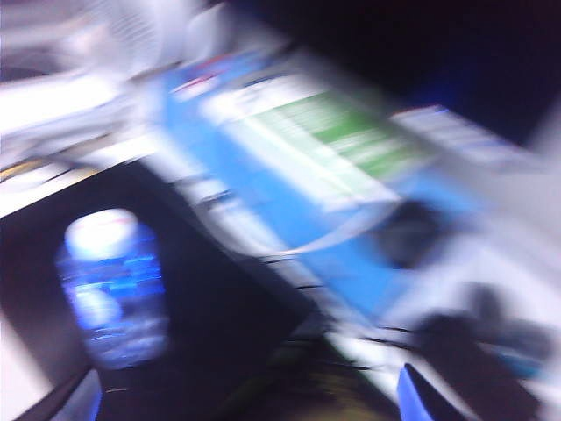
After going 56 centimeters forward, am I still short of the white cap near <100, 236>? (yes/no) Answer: No.
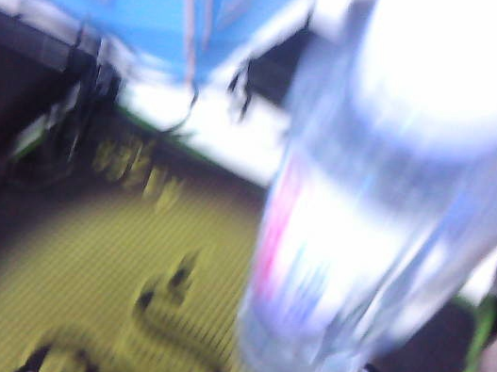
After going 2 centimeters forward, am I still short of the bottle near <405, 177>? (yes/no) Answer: No.
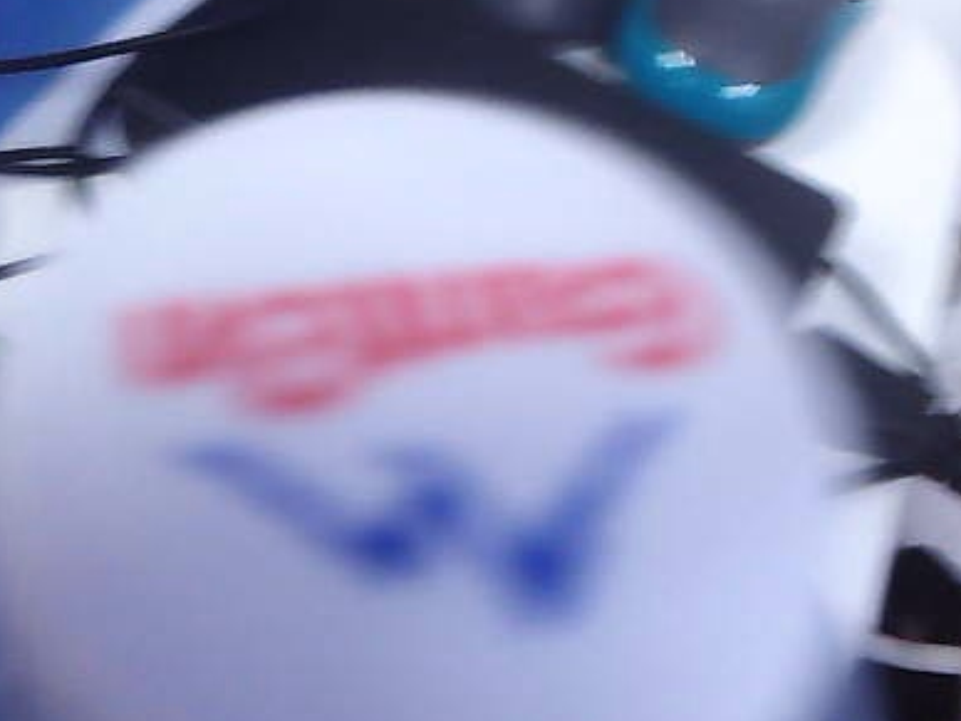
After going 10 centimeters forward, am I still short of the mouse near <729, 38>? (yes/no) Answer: Yes.
